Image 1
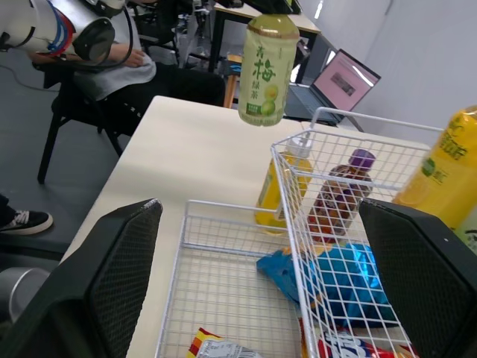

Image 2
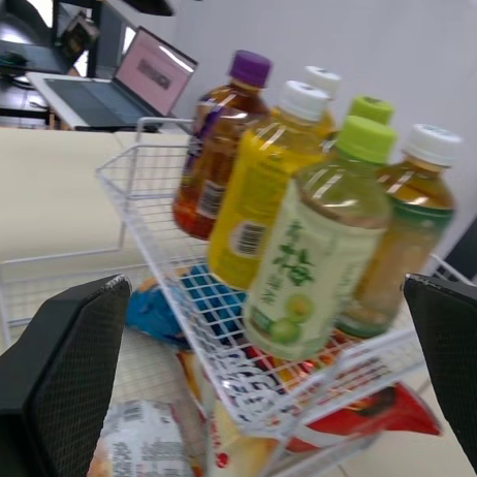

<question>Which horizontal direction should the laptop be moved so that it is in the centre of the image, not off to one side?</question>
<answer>Right.</answer>
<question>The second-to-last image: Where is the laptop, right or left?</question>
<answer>Right.</answer>
